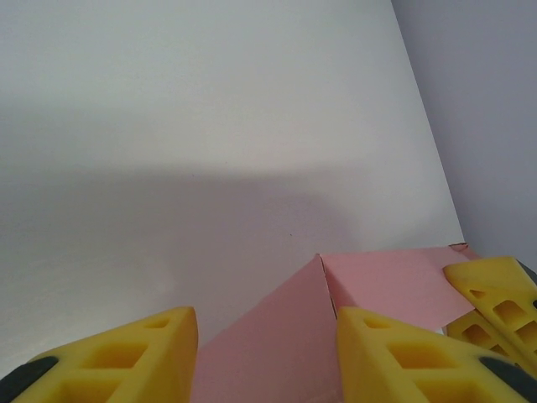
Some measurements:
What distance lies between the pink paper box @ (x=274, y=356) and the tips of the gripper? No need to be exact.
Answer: 0.03m
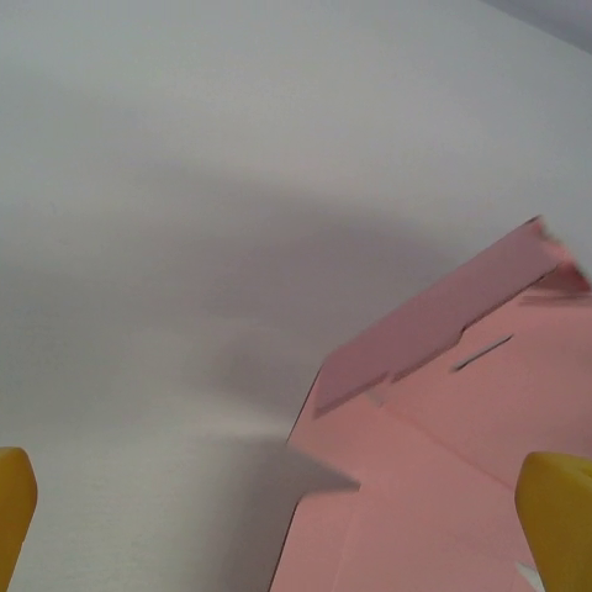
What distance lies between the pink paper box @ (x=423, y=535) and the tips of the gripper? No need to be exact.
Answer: 0.22m
